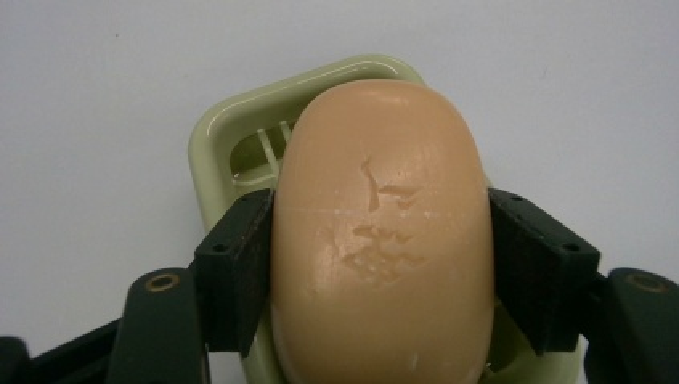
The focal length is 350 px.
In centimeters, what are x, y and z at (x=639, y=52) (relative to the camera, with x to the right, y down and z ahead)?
(14.3, -6.7, 16.5)

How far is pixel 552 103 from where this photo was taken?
0.508 feet

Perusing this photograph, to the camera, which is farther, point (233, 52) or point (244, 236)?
point (233, 52)

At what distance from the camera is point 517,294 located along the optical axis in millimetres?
78

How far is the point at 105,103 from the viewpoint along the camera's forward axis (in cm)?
16.4

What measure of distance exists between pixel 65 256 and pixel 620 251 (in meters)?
0.212

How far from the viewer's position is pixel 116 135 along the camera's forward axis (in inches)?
6.18

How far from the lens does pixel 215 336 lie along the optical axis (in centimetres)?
7.0

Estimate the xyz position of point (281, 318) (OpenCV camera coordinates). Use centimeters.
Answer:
(-1.3, 2.8, 7.8)

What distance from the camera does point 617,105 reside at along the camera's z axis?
0.153m

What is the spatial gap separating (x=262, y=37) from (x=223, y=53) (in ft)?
0.069

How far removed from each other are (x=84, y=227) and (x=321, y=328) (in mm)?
121

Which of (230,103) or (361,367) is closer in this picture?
(361,367)

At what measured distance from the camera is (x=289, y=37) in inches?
6.95

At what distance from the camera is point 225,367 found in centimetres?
11.8

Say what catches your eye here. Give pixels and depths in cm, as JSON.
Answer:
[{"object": "pale green soap dish", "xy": [233, 145], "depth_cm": 12.6}, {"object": "peach-coloured soap bar", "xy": [381, 233], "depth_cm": 7.5}]

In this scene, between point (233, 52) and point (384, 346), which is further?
point (233, 52)

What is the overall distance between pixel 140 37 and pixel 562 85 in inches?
8.25
